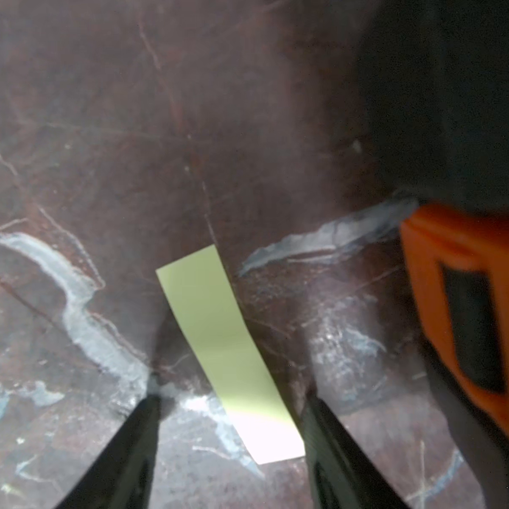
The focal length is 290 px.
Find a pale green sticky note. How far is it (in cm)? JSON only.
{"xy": [195, 283], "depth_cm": 8.6}
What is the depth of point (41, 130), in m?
0.076
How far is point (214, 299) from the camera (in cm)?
8.7
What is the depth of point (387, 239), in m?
0.082
